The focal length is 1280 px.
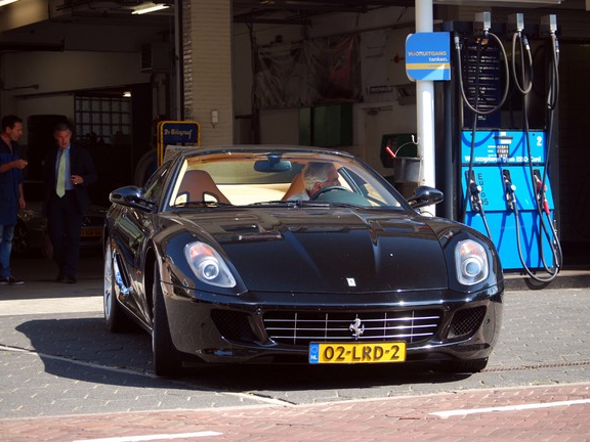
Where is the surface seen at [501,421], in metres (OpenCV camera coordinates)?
(0.96, 0.93, 5.93)

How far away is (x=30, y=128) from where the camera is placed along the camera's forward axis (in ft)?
113

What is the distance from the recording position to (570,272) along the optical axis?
45.8ft

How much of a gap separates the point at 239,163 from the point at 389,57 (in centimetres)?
1461

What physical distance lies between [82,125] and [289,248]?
95.1ft

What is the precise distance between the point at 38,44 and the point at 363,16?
9486 millimetres

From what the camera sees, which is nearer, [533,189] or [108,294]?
[108,294]

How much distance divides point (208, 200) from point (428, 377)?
1.89 meters

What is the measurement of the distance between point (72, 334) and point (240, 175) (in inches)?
83.1

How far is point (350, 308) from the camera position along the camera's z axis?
6685 millimetres

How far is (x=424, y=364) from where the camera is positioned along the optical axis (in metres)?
7.78

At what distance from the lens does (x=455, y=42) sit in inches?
510

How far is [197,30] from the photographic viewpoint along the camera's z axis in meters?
18.2

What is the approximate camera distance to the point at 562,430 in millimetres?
5700

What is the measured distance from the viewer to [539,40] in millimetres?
13331

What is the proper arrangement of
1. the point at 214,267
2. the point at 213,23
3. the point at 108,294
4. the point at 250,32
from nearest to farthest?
the point at 214,267, the point at 108,294, the point at 213,23, the point at 250,32

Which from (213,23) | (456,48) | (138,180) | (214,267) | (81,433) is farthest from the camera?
(138,180)

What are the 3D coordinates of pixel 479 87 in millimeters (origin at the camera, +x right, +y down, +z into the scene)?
(1905, -1377, 13203)

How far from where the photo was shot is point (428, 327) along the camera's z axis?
22.7 feet

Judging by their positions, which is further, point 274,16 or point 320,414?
point 274,16

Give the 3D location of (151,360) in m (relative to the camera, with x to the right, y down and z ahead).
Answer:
(-0.91, 0.89, 8.11)

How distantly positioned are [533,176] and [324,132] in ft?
37.2

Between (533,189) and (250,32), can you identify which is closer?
(533,189)
